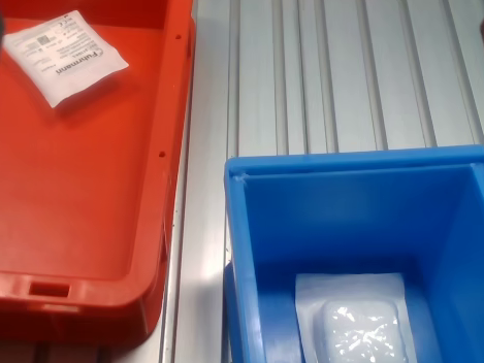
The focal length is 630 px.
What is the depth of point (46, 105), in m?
0.512
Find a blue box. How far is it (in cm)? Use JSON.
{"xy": [423, 213], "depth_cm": 39.3}
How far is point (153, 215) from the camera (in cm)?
37.5
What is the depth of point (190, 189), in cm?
47.6
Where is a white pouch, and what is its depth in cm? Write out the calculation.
Location: (354, 326)
Edges: (300, 324), (409, 323)
Span in pixels = √((409 − 300)² + (324 − 323)²) = 109 px
Physical span ≈ 7.0 cm
Distance from the camera = focal length × physical span / span in pixels = 630 × 7.0 / 109 = 40.5 cm
